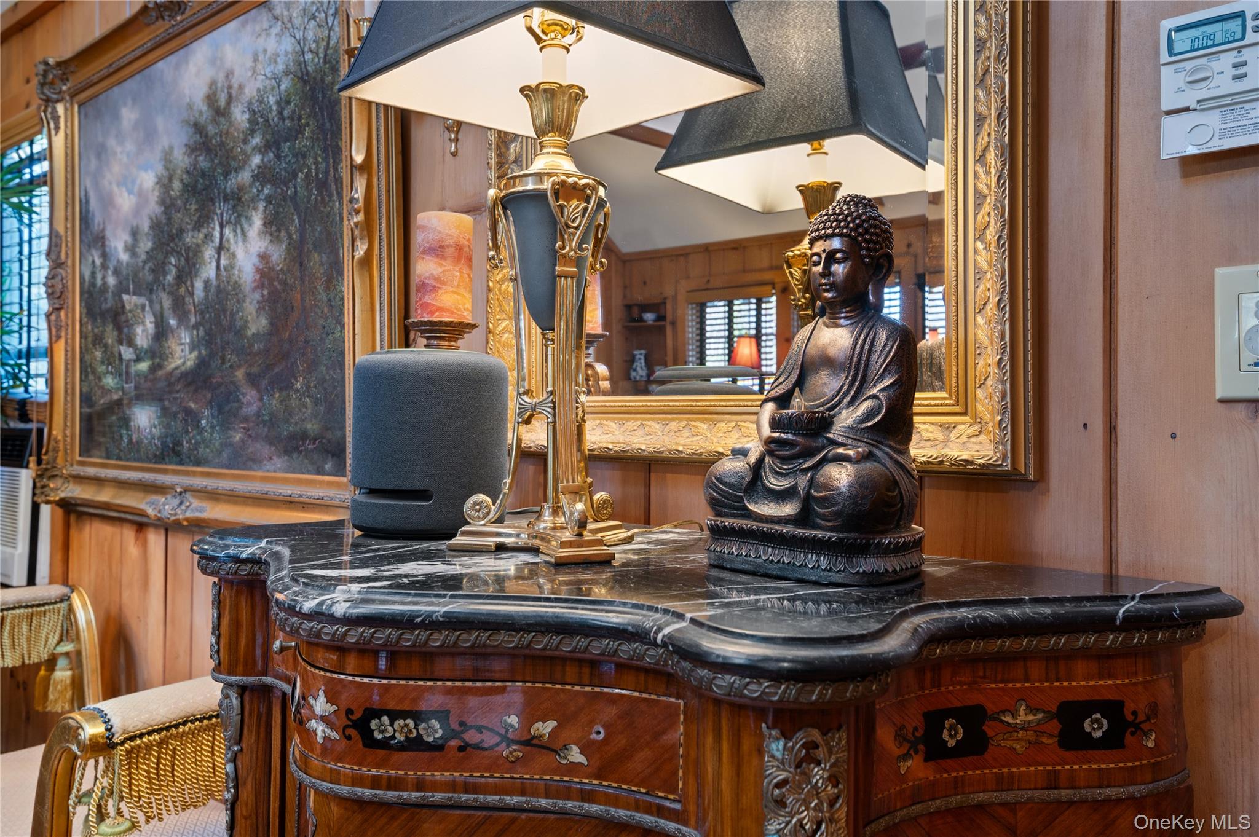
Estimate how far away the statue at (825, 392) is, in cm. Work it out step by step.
Edges: (840, 196), (852, 583)
Actual size ≈ 34.3 cm
Apparent size = √((852 - 840)² + (583 - 196)²) = 387 px
Focal length ≈ 940 px
Distance = focal length × actual size / apparent size = 940 × 34.3 / 387 = 83.3 cm
